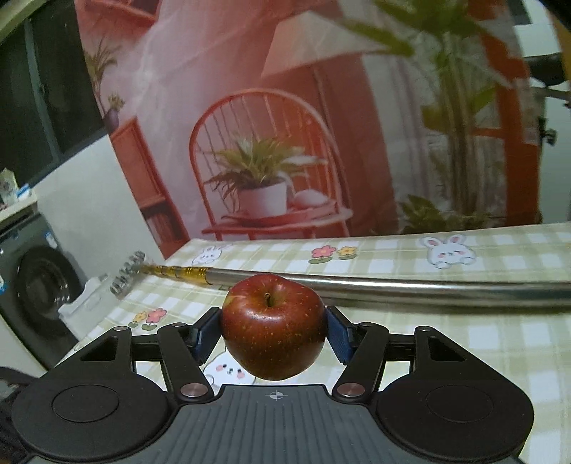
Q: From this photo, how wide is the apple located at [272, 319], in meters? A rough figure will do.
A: 0.05
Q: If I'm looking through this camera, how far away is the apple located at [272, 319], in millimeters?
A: 121
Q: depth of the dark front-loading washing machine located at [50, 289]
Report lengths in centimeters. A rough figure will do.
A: 112
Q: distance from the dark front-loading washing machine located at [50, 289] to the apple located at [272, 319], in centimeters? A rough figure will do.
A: 163
